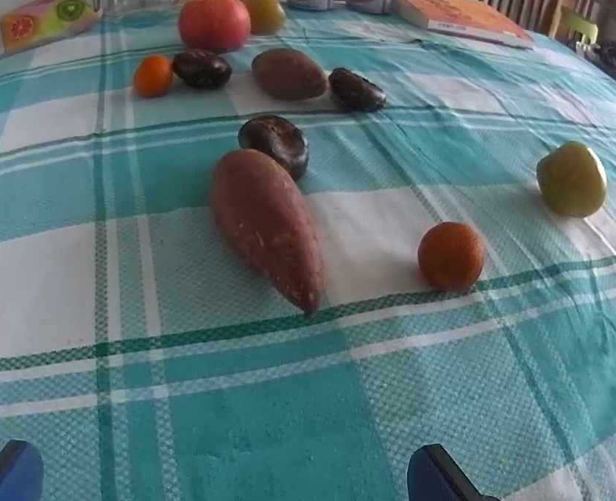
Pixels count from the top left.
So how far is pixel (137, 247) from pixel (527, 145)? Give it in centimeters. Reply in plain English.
The distance separating pixel (137, 247) and pixel (527, 145) is roughly 31.7 centimeters.
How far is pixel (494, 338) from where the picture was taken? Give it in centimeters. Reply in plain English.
The z-distance from the camera to pixel (494, 338) is 19.4 centimeters.
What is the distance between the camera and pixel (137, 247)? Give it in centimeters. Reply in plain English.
The camera sees pixel (137, 247) at a depth of 20.7 centimeters.
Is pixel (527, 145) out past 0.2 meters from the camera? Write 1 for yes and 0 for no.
1
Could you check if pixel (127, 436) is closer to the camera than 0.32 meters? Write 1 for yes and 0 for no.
1
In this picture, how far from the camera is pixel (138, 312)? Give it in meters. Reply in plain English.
Pixel (138, 312) is at a depth of 0.181 meters.
